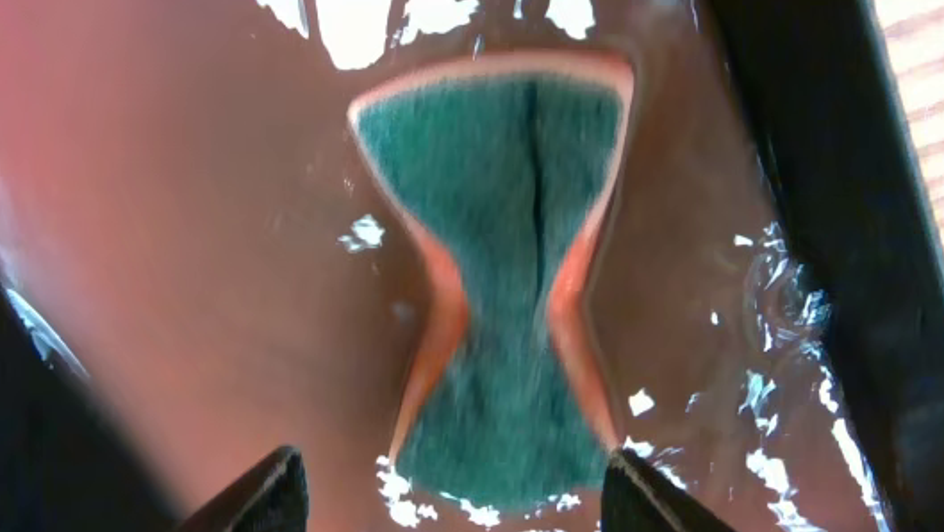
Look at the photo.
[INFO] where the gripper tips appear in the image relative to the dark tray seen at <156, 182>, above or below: below
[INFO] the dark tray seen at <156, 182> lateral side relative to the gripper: left
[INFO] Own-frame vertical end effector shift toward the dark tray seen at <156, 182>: up
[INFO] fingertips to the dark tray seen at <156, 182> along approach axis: 5.8 cm
